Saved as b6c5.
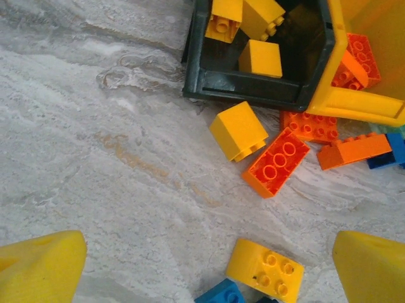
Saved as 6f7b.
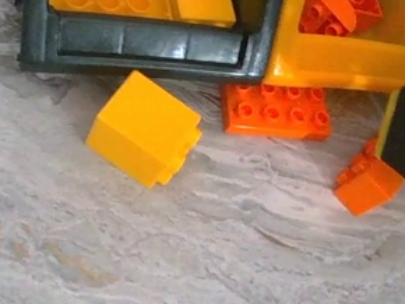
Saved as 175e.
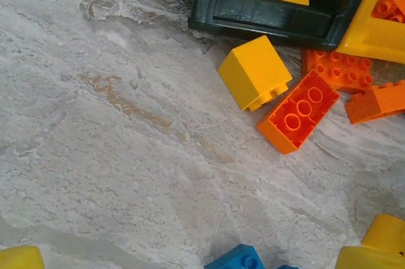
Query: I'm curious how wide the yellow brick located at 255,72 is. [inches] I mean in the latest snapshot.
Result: 1.7 inches
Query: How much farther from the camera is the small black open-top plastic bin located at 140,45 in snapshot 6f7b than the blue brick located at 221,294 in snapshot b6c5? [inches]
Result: 3.0 inches
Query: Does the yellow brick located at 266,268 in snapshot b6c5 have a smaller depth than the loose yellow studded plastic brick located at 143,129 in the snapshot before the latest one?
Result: yes
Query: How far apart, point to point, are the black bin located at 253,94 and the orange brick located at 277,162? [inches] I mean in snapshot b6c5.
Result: 2.6 inches
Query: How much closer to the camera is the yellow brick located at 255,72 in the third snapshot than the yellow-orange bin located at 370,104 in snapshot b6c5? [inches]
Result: 1.7 inches
